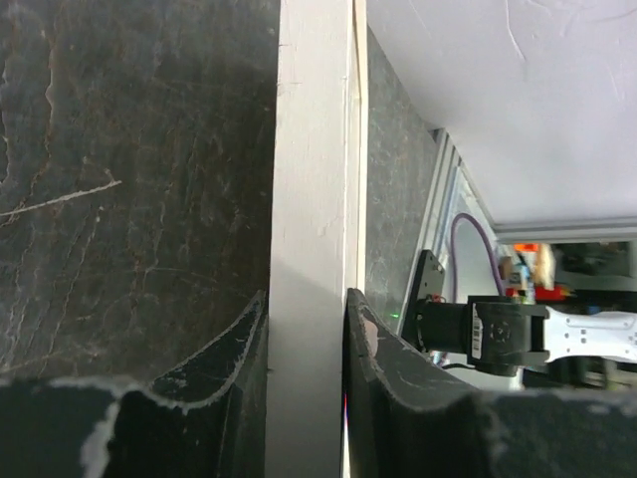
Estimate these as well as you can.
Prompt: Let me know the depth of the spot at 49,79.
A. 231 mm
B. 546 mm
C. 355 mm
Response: A

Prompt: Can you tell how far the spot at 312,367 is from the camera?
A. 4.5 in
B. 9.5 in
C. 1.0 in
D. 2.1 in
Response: A

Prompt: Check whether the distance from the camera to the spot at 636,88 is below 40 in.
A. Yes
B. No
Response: A

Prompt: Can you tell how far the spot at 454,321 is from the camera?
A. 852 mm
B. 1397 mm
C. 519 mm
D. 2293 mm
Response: C

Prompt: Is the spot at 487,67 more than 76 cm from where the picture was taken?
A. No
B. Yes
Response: A

